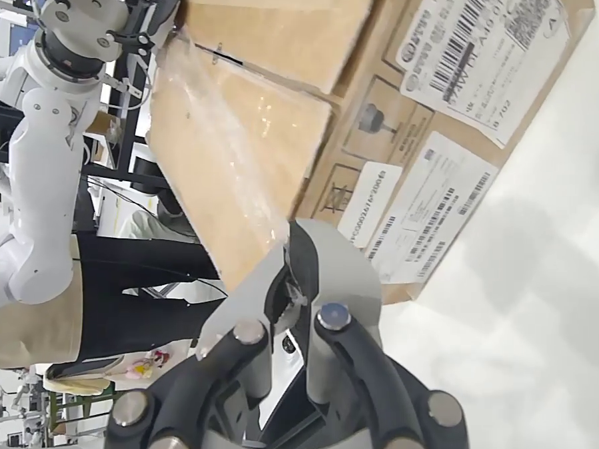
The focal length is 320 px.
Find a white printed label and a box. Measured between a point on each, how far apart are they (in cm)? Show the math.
White printed label: at (448, 180), depth: about 20.5 cm
Box: at (434, 8), depth: about 13.0 cm
Offset across the image: about 7.2 cm
Depth offset = 20.5 - 13.0 = 7.5 cm
Straight-line distance = sqrt(offset across the image^2 + depth offset^2) = sqrt(7.2^2 + 7.5^2) = 10.4 cm
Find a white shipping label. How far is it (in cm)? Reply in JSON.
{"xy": [378, 180], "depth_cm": 17.1}
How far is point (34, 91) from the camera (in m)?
0.367
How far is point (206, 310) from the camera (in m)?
1.065
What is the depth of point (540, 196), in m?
0.213
